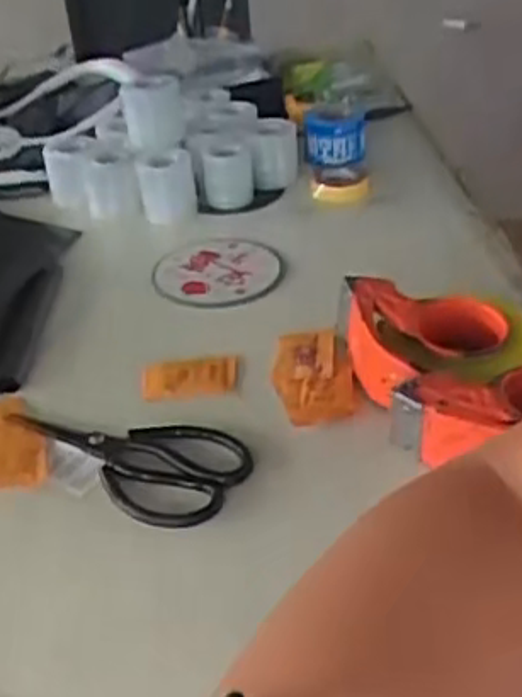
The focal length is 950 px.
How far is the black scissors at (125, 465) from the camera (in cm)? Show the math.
Opposite edges: (9, 421), (236, 437)
True size parallel to the image plane ≈ 18.4 cm
Size in pixels = √((236 - 9)² + (437 - 421)²) = 228 px
Distance = focal length × true size / size in pixels = 950 × 18.4 / 228 = 76.7 cm
